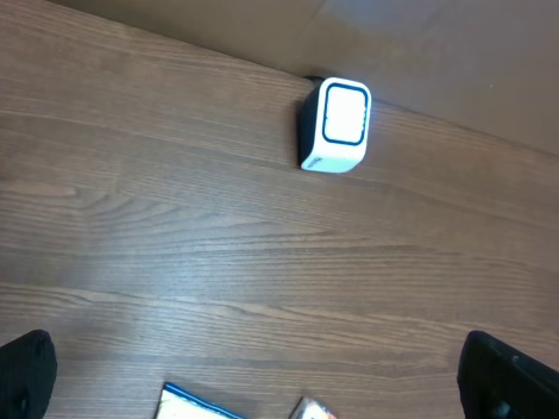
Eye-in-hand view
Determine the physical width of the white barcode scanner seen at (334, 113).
4.1 in

